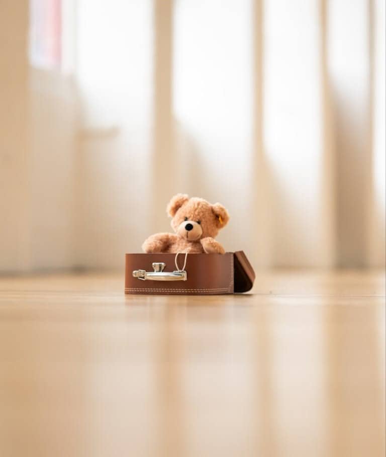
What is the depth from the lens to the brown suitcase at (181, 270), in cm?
191.1
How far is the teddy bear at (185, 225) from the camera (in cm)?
201.6
